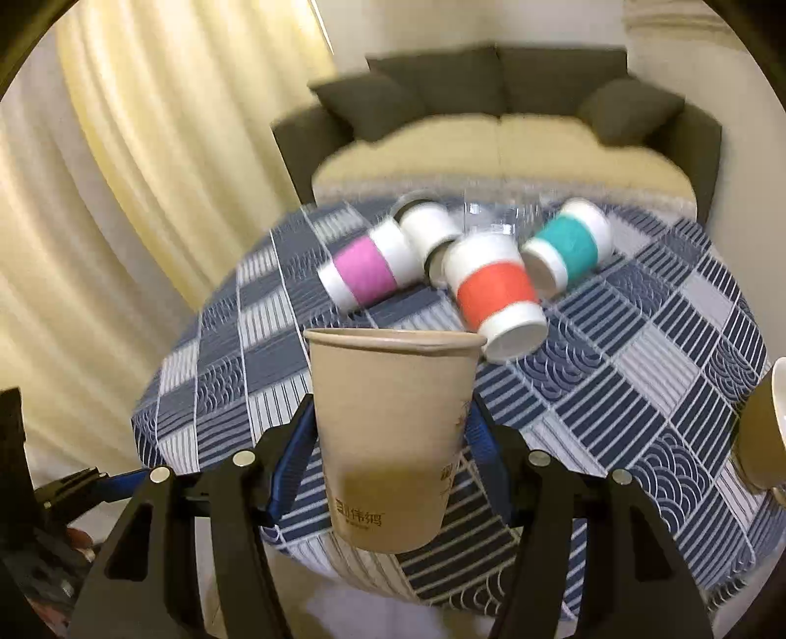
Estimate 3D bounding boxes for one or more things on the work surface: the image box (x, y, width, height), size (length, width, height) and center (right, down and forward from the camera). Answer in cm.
1. white red paper cup: [444, 232, 104, 131]; [8.7, 6.2, 6.8]; [8.2, -1.5, 23.7] cm

